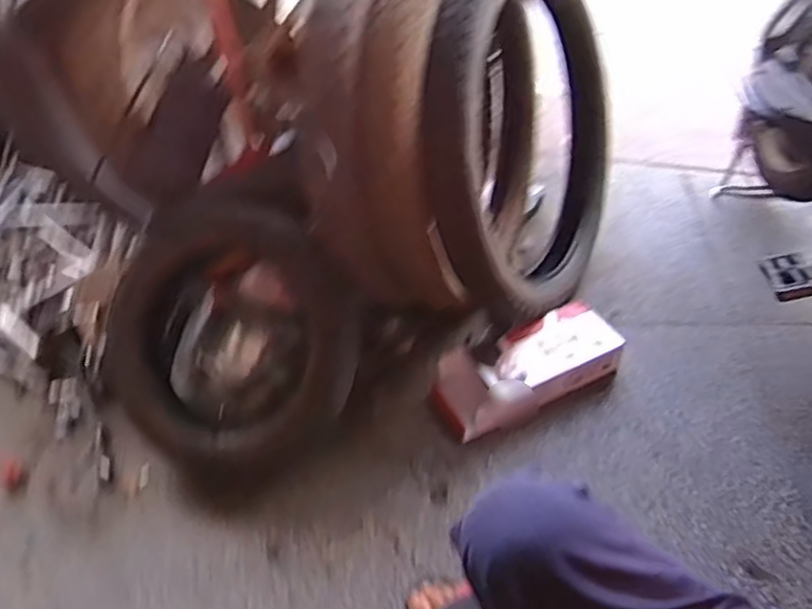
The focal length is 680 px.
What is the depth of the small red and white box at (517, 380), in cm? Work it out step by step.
Opposite edges: (435, 406), (619, 333)
Actual size ≈ 30.9 cm
Size in the image = sqrt((619 - 435)^2 + (406 - 333)^2) = 198 px
Distance from the camera = focal length * actual size / size in the image = 680 * 30.9 / 198 = 106.1 cm
